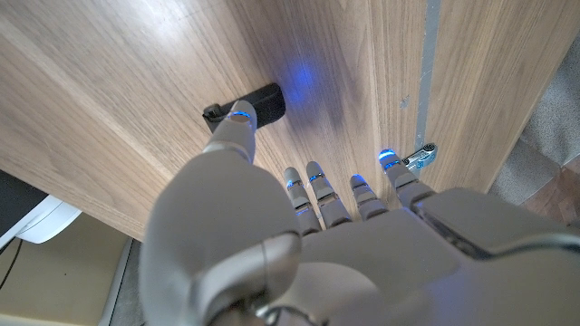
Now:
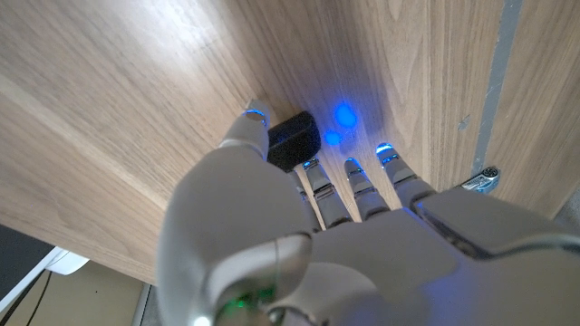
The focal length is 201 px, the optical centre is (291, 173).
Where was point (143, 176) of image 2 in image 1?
[131, 128]
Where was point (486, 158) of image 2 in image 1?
[425, 135]
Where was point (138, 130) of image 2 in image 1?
[128, 84]
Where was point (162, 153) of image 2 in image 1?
[149, 107]
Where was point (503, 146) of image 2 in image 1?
[438, 125]
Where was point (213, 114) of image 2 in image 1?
[194, 75]
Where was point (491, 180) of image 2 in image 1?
[429, 154]
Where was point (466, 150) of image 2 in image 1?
[408, 127]
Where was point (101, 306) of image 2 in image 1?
[71, 288]
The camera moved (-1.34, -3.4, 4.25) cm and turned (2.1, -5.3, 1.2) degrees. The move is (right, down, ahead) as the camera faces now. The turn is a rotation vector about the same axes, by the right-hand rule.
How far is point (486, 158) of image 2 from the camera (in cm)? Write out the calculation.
Match in image 1: (425, 135)
Lens distortion: small
Without the rotation = (425, 135) rotated by (-2.1, 5.3, -1.2) degrees = (452, 137)
Parallax in x = 452 - 486 = -34 px
Pixels from centre = 452 - 291 = 161 px
Depth = (focal length * move right - pixels from centre * move ahead) / parallax = (201 * (-1.34) - 161 * 4.25) / (-34) = (-269.34 - 684.25) / (-34) = -953.59 / (-34) = 28.0 cm
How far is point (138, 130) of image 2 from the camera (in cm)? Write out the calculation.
Match in image 1: (128, 84)
Lens distortion: small, but non-square pixels can throw off triangulation
Depth ~ 15.6 cm
